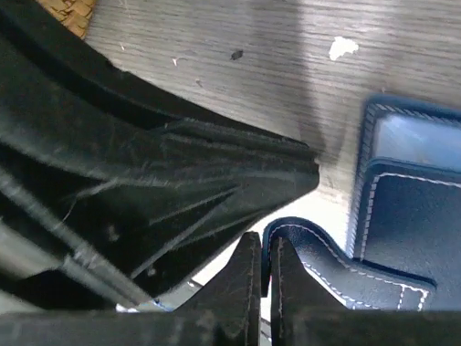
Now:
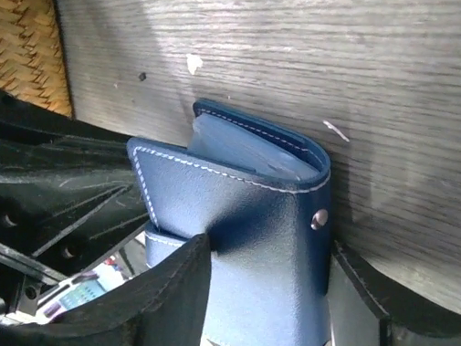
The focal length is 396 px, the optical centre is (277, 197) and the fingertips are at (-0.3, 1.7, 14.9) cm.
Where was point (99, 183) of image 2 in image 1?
[221, 184]
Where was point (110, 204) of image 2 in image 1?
[219, 208]
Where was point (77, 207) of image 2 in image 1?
[181, 213]
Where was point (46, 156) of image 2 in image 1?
[179, 149]
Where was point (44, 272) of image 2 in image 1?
[130, 297]
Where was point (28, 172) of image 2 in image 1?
[174, 171]
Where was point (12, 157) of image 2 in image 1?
[151, 150]
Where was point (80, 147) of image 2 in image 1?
[206, 137]
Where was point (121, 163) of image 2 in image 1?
[251, 161]
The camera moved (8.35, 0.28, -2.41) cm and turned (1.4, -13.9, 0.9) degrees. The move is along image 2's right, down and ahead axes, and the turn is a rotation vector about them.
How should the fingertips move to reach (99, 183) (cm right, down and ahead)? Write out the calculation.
In image 1: (221, 184)
Lens distortion: small
With the camera's turn undone = (221, 184) rotated by (-1.4, 13.9, -0.9) degrees = (317, 194)
Shift in x = 317 - 99 = 218 px
Pixels from centre = 317 - 277 = 40 px
Depth = (focal length × move right - pixels from centre × move ahead) / shift = (396 × 8.35 - 40 × (-2.41)) / 218 = (3306.6 - (-96.4)) / 218 = 3403 / 218 = 15.6 cm
Right of the camera = (x - centre x) × depth / focal length = (99 - 277) × 15.6 / 396 = -7.0 cm
Down from the camera = (y - centre y) × depth / focal length = (183 - 197) × 15.6 / 396 = -0.6 cm
Offset = (right, down, depth) - fingertips = (-7.0, -0.6, 15.6) - (-0.3, 1.7, 14.9) = (-6.7, -2.3, 0.7) cm
Between the fingers? no
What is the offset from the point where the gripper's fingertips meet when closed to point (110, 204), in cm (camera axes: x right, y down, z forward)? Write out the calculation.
In image 1: (219, 208)
Lens distortion: small
With the camera's turn undone = (219, 208) rotated by (-1.4, 13.9, -0.9) degrees = (316, 218)
Shift in x = 316 - 110 = 206 px
Pixels from centre = 316 - 277 = 39 px
Depth = (focal length × move right - pixels from centre × move ahead) / shift = (396 × 8.35 - 39 × (-2.41)) / 206 = (3306.6 - (-93.99)) / 206 = 3400.59 / 206 = 16.5 cm
Right of the camera = (x - centre x) × depth / focal length = (110 - 277) × 16.5 / 396 = -7.0 cm
Down from the camera = (y - centre y) × depth / focal length = (204 - 197) × 16.5 / 396 = 0.3 cm
Offset = (right, down, depth) - fingertips = (-7.0, 0.3, 16.5) - (-0.3, 1.7, 14.9) = (-6.7, -1.4, 1.6) cm
Between the fingers? no
